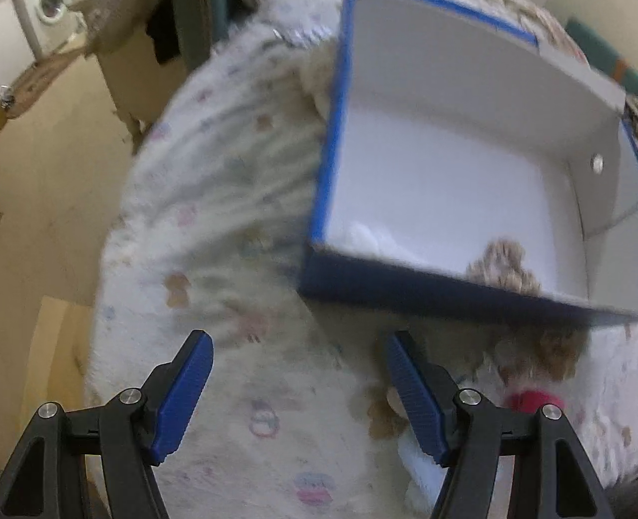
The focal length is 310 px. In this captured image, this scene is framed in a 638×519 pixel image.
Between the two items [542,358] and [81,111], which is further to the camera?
[81,111]

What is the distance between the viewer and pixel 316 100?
31.2cm

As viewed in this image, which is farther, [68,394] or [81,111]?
[81,111]

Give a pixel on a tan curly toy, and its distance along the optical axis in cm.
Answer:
(504,267), 24.4 cm

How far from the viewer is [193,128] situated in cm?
27.6

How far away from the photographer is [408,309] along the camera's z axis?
0.212 m

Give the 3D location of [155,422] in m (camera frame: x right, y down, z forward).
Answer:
(-0.041, 0.042, 0.063)

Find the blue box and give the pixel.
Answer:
(449, 297)

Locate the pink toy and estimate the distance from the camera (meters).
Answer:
(531,400), 0.186 meters

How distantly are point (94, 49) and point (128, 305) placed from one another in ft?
2.014

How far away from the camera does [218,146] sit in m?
0.276

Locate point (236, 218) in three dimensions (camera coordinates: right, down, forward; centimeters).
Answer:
(-6.7, -3.3, 24.5)

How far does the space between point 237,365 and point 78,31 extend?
10.379 ft

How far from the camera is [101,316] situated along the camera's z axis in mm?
190

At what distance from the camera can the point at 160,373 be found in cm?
8.1

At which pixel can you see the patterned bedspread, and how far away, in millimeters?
(223, 222), 242 millimeters

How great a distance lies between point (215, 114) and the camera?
28.7 cm

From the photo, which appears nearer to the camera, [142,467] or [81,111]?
[142,467]

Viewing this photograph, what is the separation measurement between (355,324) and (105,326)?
7.37 inches

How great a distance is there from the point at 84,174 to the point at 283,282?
1.053 meters

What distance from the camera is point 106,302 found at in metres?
0.195
